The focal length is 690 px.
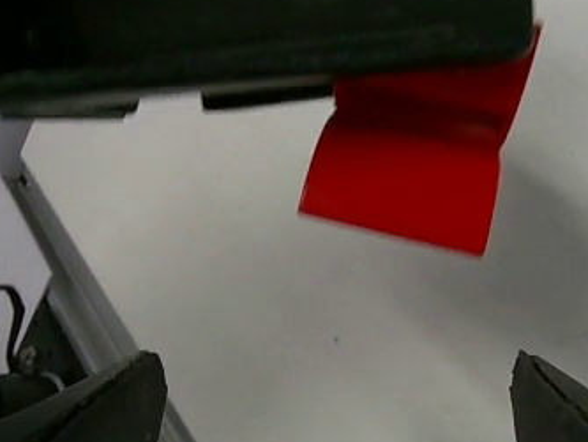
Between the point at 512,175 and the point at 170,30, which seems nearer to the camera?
the point at 170,30

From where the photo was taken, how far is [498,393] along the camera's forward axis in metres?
0.289

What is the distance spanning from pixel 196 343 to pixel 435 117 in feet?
1.167

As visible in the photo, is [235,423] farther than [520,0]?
Yes

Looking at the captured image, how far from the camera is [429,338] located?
0.321 m

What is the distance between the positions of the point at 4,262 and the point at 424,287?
0.484 m

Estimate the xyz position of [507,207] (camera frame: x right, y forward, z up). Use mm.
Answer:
(96, 305, 6)

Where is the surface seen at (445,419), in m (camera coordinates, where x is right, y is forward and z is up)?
(0.070, 0.306, -0.091)

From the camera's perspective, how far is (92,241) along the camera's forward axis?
1.886ft

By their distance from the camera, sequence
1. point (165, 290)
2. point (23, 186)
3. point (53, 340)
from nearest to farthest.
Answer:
point (165, 290)
point (53, 340)
point (23, 186)

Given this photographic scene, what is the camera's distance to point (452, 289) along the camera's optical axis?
12.50 inches

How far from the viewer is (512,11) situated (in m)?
0.103

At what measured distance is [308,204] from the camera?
11.8 cm

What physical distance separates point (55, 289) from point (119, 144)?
13.9cm

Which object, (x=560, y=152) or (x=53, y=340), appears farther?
(x=53, y=340)

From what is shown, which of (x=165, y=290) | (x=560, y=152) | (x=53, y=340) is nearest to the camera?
(x=560, y=152)

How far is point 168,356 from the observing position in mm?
471

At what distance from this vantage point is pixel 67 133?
0.640 m

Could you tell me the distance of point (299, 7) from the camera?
0.352 ft

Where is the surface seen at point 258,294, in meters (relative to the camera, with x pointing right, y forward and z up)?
(-0.020, 0.416, -0.044)

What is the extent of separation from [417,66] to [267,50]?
2.3cm

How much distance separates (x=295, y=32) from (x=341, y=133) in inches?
0.77
